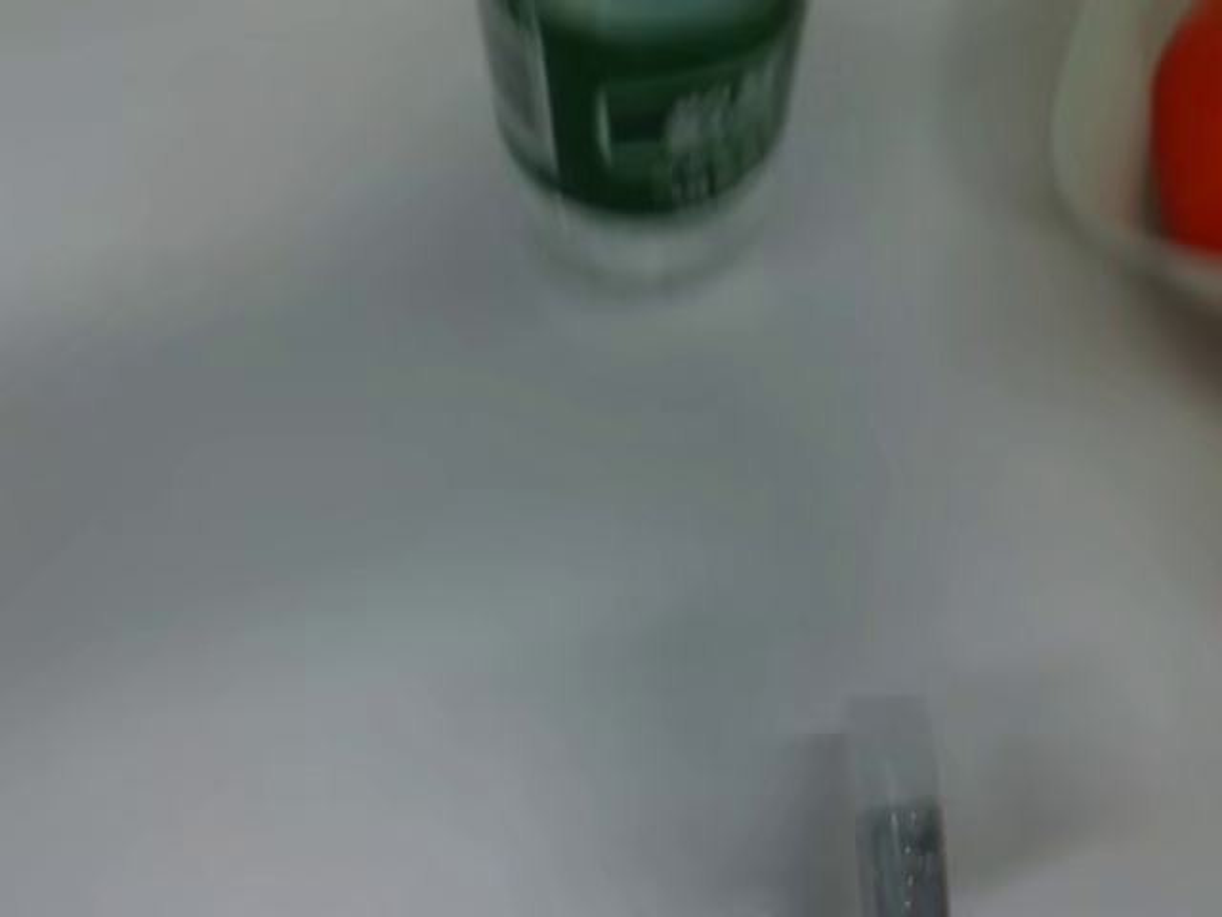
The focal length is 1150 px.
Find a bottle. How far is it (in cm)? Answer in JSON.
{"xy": [638, 106], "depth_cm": 19.3}
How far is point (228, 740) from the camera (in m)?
0.224
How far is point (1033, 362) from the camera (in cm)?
24.8
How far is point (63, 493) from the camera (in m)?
0.239
